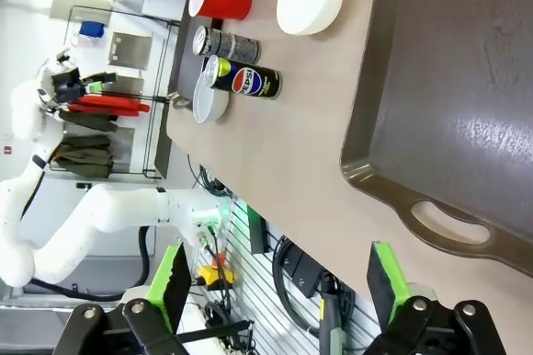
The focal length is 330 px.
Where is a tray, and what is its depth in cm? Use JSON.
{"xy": [456, 129], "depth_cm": 27.7}
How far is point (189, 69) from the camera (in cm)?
92.1
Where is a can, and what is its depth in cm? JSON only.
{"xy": [247, 79], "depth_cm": 49.3}
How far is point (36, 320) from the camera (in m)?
2.514
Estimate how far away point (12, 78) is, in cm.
325.5
